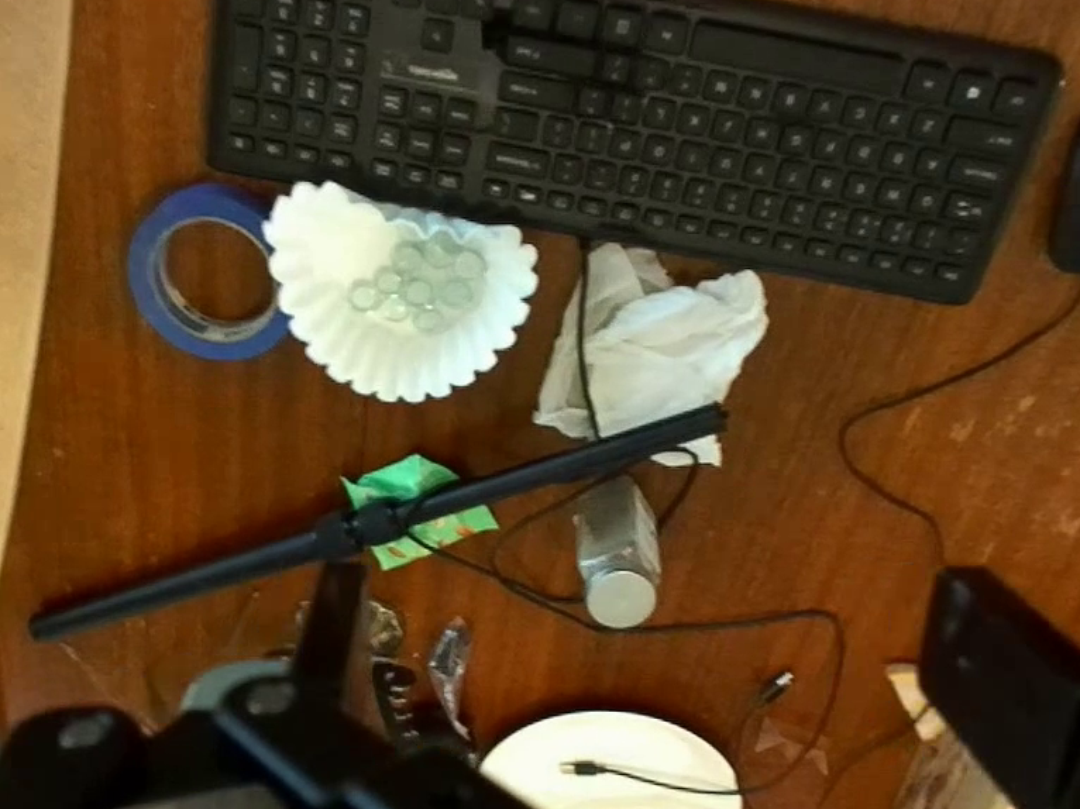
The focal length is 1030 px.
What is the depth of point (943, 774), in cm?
78.2
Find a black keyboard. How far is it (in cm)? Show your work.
Pixel: (787, 138)
Edge pixels: (215, 37), (1019, 181)
Span in the image = sqrt((1019 - 215)^2 + (181 - 37)^2) = 817 px
True span: about 44.4 cm
Distance from the camera = focal length * true span / span in the image = 1030 * 44.4 / 817 = 56.0 cm
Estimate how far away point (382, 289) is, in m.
0.62
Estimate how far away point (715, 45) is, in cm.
54.2
